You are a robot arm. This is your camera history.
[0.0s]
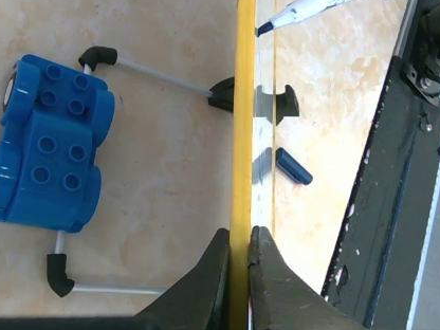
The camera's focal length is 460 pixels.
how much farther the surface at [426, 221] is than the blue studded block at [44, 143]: 10.0 in.
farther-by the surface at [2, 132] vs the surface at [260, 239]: 4.9 in.
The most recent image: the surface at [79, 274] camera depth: 10.9 in.
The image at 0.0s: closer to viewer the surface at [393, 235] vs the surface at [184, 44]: The surface at [184, 44].
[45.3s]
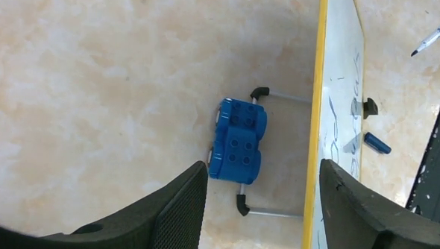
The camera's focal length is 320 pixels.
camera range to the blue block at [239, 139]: 14.1 in.
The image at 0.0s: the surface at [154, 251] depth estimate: 12.1 in.
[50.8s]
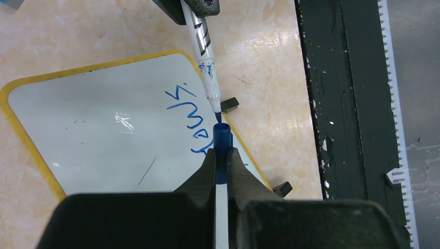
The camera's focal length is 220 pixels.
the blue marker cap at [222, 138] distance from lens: 5.3 in.
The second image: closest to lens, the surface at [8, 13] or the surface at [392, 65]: The surface at [8, 13].
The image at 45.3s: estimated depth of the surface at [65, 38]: 15.0 in.
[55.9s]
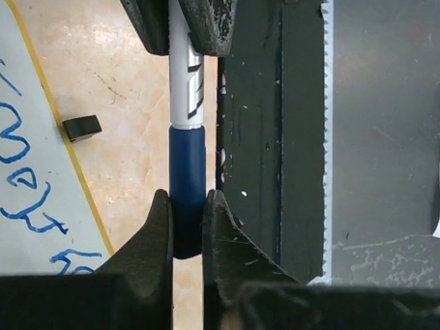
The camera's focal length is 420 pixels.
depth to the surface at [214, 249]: 3.6 in.
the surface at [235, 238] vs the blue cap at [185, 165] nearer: The surface at [235, 238].
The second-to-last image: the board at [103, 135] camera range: 8.2 in.
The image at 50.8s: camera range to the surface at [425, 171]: 13.3 in.
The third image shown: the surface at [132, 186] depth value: 8.2 in.
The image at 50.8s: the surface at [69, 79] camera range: 8.1 in.
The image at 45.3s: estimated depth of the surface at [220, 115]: 14.6 in.
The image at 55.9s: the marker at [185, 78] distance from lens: 4.5 in.
